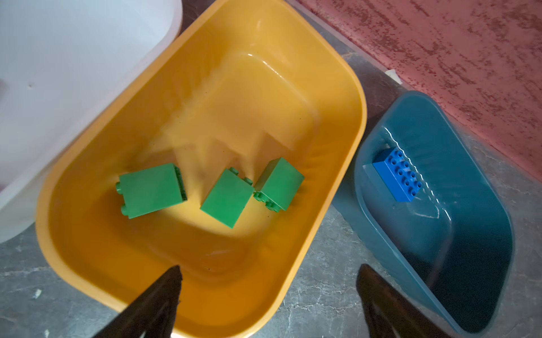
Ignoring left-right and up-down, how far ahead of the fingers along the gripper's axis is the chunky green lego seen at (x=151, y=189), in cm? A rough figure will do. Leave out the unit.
6
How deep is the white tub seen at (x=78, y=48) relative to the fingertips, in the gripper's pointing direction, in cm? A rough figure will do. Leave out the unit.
13
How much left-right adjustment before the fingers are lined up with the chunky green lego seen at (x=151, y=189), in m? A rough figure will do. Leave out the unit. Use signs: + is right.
-0.09
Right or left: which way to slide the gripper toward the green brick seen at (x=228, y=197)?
left
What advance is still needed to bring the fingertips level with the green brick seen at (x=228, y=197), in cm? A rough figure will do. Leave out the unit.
8
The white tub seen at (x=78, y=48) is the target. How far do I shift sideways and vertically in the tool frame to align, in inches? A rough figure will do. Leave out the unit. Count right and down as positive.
(-7, -4)
